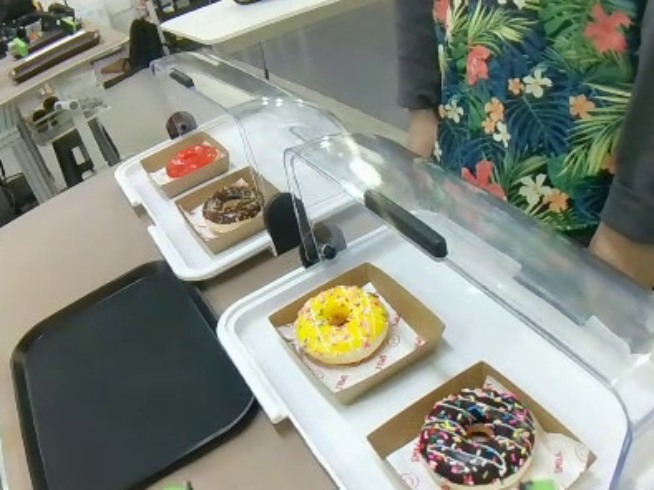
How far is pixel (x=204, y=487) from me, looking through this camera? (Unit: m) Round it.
Looks like 0.51 metres.
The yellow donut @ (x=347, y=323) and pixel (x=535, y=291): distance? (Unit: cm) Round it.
Approximately 24 centimetres.
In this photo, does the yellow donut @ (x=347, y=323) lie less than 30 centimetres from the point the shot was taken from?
no
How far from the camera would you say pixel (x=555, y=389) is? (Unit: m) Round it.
Approximately 0.47 metres.
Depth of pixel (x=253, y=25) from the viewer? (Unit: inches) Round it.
Estimated at 61 inches.
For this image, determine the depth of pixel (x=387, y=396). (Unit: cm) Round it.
52 centimetres or so.
